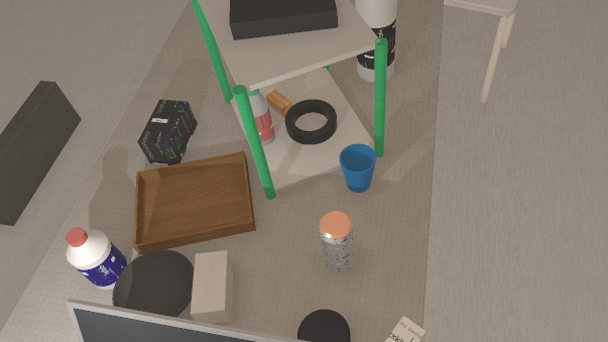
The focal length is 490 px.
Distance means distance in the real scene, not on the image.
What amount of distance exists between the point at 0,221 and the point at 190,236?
52.63 inches

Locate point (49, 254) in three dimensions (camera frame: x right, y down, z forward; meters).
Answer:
(-0.483, 0.160, 0.967)

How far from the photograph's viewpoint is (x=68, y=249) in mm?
839

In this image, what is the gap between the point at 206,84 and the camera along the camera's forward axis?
1.211 meters

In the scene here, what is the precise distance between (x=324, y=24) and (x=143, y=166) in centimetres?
51.3

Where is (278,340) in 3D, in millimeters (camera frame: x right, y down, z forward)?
(-31, 208, 602)

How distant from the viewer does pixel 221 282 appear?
0.831m

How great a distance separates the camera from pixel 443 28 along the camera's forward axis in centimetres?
234.2

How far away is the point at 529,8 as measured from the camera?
2.367 metres

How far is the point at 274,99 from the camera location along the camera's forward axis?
43.10 inches

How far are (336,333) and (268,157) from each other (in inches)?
16.04

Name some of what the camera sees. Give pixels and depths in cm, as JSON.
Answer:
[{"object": "can", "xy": [337, 240], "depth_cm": 77.3}, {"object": "block", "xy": [213, 288], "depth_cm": 82.7}]

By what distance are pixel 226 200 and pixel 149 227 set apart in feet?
0.507

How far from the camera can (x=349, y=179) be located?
933mm

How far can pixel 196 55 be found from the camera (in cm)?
127.9
